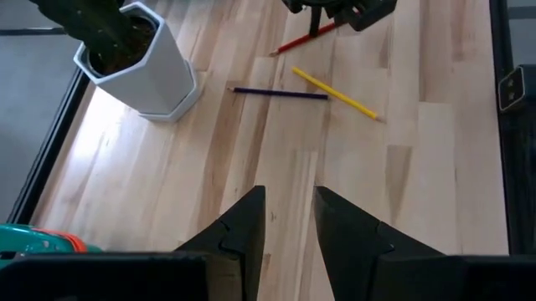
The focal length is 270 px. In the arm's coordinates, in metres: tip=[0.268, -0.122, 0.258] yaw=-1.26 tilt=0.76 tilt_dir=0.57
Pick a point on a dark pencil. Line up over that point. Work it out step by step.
Dark pencil: at (239, 90)
Going straight down, the gripper lands at: (328, 243)
Error right in the image ≈ -0.132 m
Error up in the image ≈ 0.252 m
Image right, in the arm's axes = (cos(yaw), sin(yaw)) = (cos(-1.26), sin(-1.26)) = (0.306, -0.952)
Image up, in the arm's axes = (-sin(yaw), cos(yaw)) = (0.952, 0.306)
Move = error right × image right + error up × image up = -0.132 × (0.306, -0.952) + 0.252 × (0.952, 0.306) = (0.200, 0.203) m
New position = tip + move = (0.268, -0.122) + (0.200, 0.203) = (0.468, 0.081) m
Distance to move = √(0.200² + 0.203²) = 0.285 m
Already lined up (within 0.02 m)? 0.285 ≥ 0.02, so no
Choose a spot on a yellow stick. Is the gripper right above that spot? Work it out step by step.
Yellow stick: at (315, 82)
Going straight down, the gripper lands at: (328, 243)
Error right in the image ≈ -0.002 m
Error up in the image ≈ 0.246 m
Image right, in the arm's axes = (cos(yaw), sin(yaw)) = (cos(-1.26), sin(-1.26)) = (0.306, -0.952)
Image up, in the arm's axes = (-sin(yaw), cos(yaw)) = (0.952, 0.306)
Move = error right × image right + error up × image up = -0.002 × (0.306, -0.952) + 0.246 × (0.952, 0.306) = (0.234, 0.077) m
New position = tip + move = (0.268, -0.122) + (0.234, 0.077) = (0.502, -0.045) m
Distance to move = √(0.234² + 0.077²) = 0.246 m
Lined up (within 0.02 m)? 0.246 ≥ 0.02, so no
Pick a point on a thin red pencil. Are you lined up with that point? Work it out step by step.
Thin red pencil: at (327, 28)
Going straight down, the gripper lands at: (328, 243)
Error right in the image ≈ 0.025 m
Error up in the image ≈ 0.352 m
Image right, in the arm's axes = (cos(yaw), sin(yaw)) = (cos(-1.26), sin(-1.26)) = (0.306, -0.952)
Image up, in the arm's axes = (-sin(yaw), cos(yaw)) = (0.952, 0.306)
Move = error right × image right + error up × image up = 0.025 × (0.306, -0.952) + 0.352 × (0.952, 0.306) = (0.343, 0.084) m
New position = tip + move = (0.268, -0.122) + (0.343, 0.084) = (0.611, -0.038) m
Distance to move = √(0.343² + 0.084²) = 0.353 m
Lined up (within 0.02 m)? 0.353 ≥ 0.02, so no
